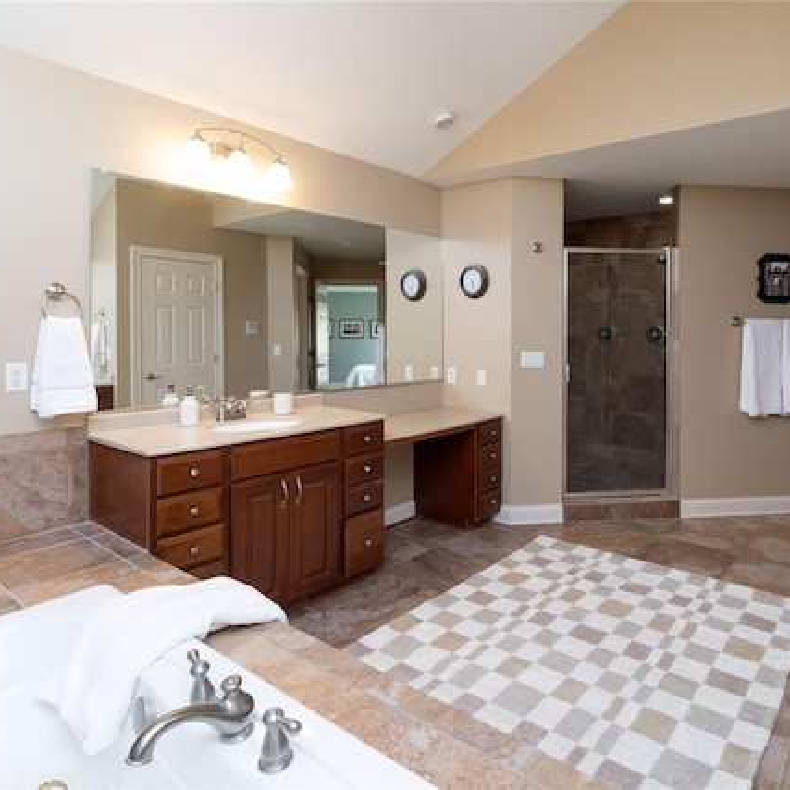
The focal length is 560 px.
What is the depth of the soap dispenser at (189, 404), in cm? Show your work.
Edge pixels: (188, 385), (188, 427)
True size: about 19.3 cm
Size in pixels = 427 - 385 = 42 px
Distance from the camera = focal length * true size / size in pixels = 560 * 19.3 / 42 = 257.3 cm
